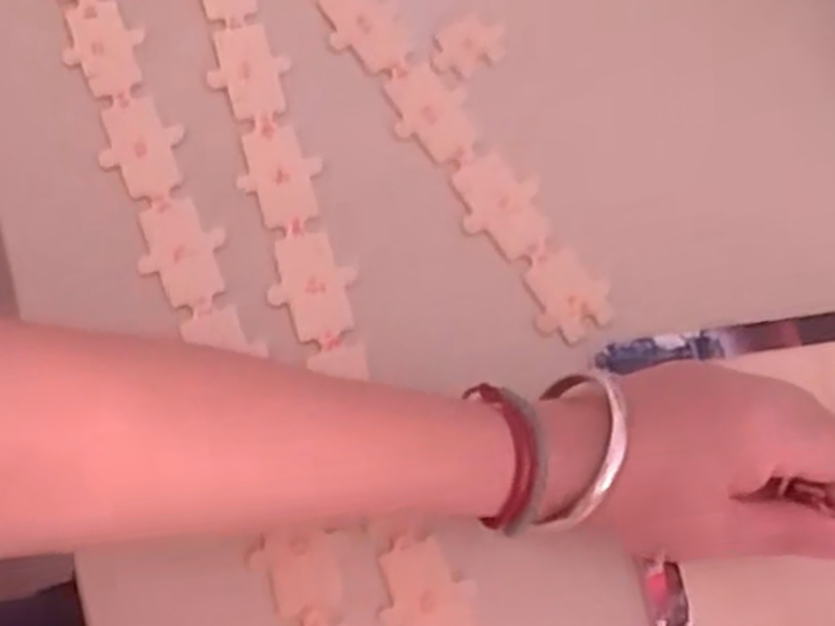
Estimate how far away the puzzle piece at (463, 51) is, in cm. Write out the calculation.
Opposite edges: (432, 49), (502, 49)
Actual span ≈ 3.2 cm
Span in pixels = 502 − 432 = 70 px
Focal length ≈ 980 px
Distance from the camera = focal length × actual span / span in pixels = 980 × 3.2 / 70 = 44.8 cm
